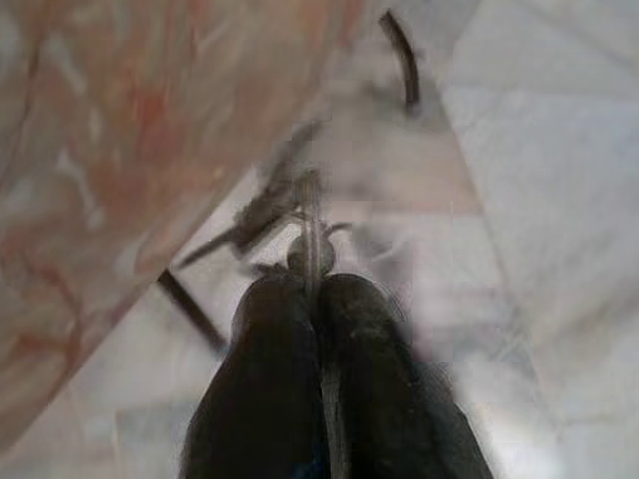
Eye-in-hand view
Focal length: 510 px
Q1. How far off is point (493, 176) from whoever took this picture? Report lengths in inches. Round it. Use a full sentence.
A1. From the viewpoint of this photo, point (493, 176) is 33 inches away.

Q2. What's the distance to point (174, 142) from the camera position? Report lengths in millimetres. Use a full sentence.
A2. The depth of point (174, 142) is 343 millimetres.

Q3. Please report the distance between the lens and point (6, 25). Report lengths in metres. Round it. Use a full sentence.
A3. Point (6, 25) sits 0.20 metres from the camera.

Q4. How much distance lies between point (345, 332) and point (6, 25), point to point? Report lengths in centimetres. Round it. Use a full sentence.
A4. Measured point to point, point (345, 332) and point (6, 25) are 20 centimetres apart.

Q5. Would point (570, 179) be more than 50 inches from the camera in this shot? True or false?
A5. False.

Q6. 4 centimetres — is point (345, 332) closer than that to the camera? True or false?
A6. False.

